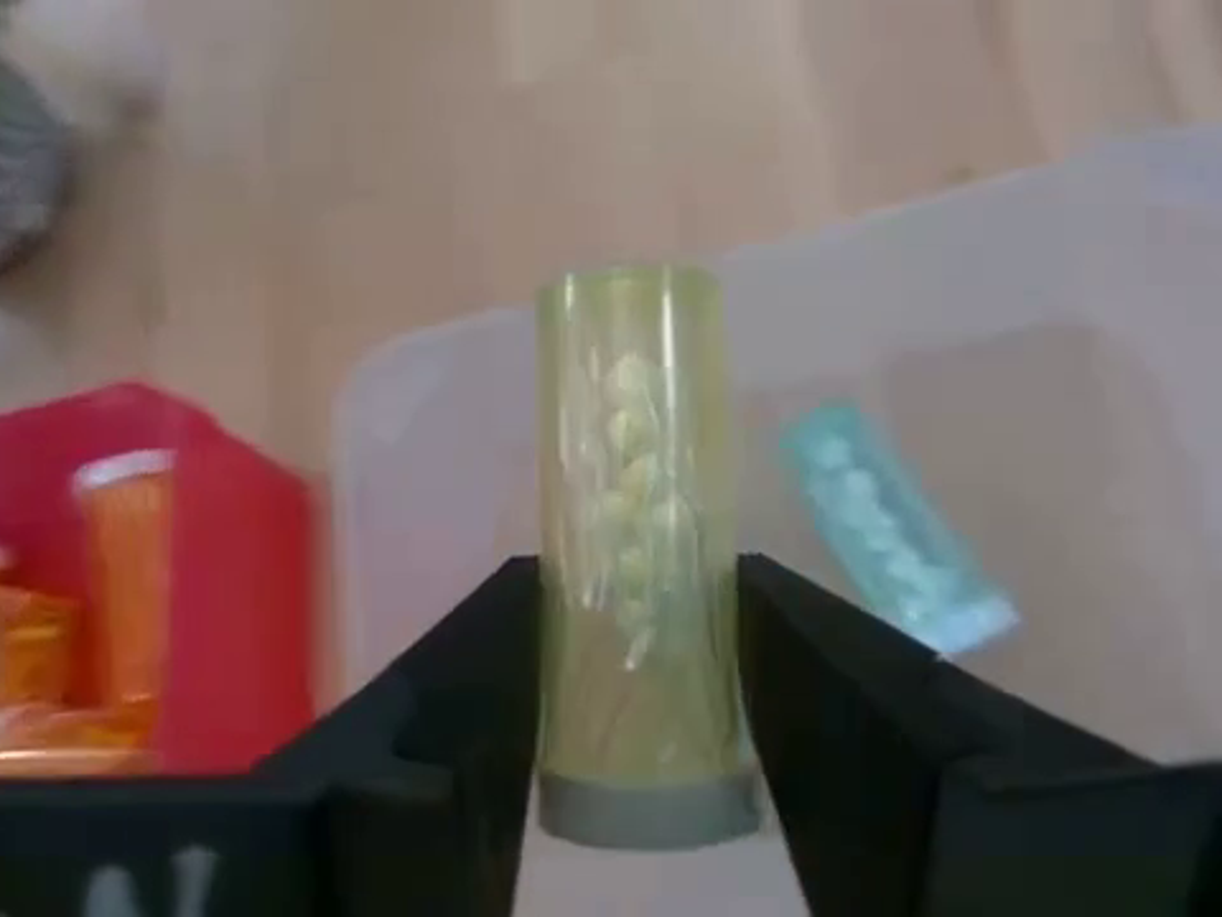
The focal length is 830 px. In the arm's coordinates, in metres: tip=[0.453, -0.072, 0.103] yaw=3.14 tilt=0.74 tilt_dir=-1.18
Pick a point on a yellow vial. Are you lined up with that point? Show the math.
Yellow vial: at (635, 566)
Going straight down, the gripper lands at: (653, 597)
Error right in the image ≈ 0.003 m
Error up in the image ≈ 0.001 m
Image right, in the arm's axes = (cos(yaw), sin(yaw)) = (cos(3.14), sin(3.14)) = (-1.000, 0.002)
Image up, in the arm's axes = (-sin(yaw), cos(yaw)) = (-0.002, -1.000)
Move = error right * image right + error up * image up = 0.003 * (-1.000, 0.002) + 0.001 * (-0.002, -1.000) = (-0.003, -0.001) m
New position = tip + move = (0.453, -0.072) + (-0.003, -0.001) = (0.450, -0.073) m
Length of the move = sqrt((-0.003)^2 + (-0.001)^2) = 0.003 m
Lined up (within 0.02 m)? 0.003 < 0.02, so yes
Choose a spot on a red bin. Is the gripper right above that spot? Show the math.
Red bin: at (220, 520)
Going straight down, the gripper lands at: (653, 597)
Error right in the image ≈ -0.127 m
Error up in the image ≈ 0.034 m
Image right, in the arm's axes = (cos(yaw), sin(yaw)) = (cos(3.14), sin(3.14)) = (-1.000, 0.002)
Image up, in the arm's axes = (-sin(yaw), cos(yaw)) = (-0.002, -1.000)
Move = error right * image right + error up * image up = -0.127 * (-1.000, 0.002) + 0.034 * (-0.002, -1.000) = (0.127, -0.034) m
New position = tip + move = (0.453, -0.072) + (0.127, -0.034) = (0.580, -0.106) m
Length of the move = sqrt(0.127^2 + (-0.034)^2) = 0.131 m
Lined up (within 0.02 m)? 0.131 >= 0.02, so no
